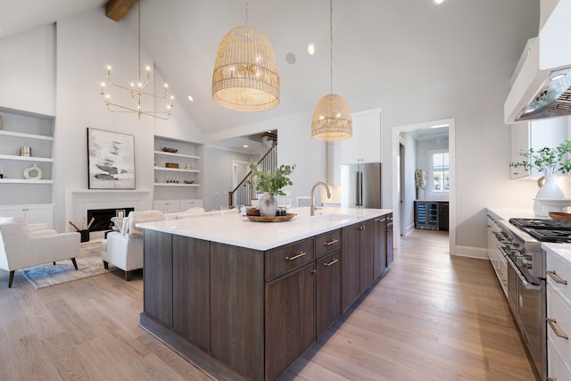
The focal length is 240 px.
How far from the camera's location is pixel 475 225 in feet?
14.1

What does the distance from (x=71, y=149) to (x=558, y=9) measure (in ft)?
25.4

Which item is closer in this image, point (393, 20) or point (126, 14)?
point (393, 20)

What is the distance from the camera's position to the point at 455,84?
4383 millimetres

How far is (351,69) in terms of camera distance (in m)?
4.88

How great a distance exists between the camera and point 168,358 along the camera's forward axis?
1763 millimetres

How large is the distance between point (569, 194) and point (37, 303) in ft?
21.0

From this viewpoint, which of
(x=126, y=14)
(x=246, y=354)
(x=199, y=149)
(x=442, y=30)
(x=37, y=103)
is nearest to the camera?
(x=246, y=354)

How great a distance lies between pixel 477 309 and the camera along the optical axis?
2.46m

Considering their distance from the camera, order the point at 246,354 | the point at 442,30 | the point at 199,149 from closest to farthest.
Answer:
the point at 246,354
the point at 442,30
the point at 199,149

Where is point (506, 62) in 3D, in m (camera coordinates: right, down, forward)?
(3.55, -2.05, 3.91)

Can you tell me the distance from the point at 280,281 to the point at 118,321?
1.88m

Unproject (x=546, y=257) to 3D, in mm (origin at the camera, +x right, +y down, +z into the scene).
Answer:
(1469, 377, 1368)

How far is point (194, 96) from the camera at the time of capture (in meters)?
7.51

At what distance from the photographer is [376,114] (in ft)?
17.2

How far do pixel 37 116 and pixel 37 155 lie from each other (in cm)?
89

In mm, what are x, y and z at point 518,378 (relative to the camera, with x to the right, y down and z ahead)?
(1485, 1198, 1547)

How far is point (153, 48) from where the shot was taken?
22.6 ft

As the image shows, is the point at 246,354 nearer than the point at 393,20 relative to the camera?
Yes

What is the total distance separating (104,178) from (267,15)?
17.8 feet

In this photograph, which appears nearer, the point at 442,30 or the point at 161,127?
the point at 442,30

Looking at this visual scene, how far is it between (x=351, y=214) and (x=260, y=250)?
1861 mm

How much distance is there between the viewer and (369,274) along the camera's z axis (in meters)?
2.80
